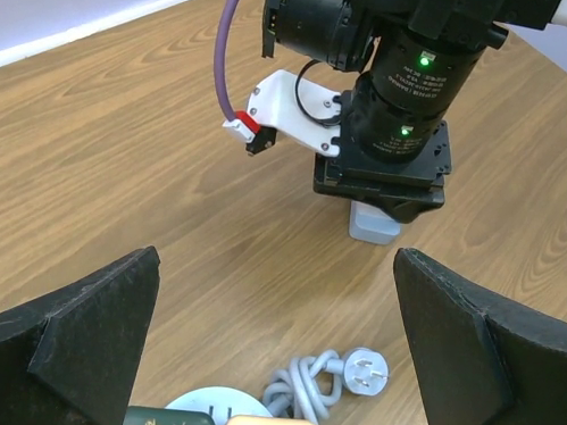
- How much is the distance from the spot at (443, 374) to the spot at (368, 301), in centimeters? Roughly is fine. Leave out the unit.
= 30
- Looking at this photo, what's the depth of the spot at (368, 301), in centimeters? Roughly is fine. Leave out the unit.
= 40
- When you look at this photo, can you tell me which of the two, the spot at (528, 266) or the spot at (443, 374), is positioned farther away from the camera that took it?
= spot at (528, 266)
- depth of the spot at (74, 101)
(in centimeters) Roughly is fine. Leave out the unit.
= 45
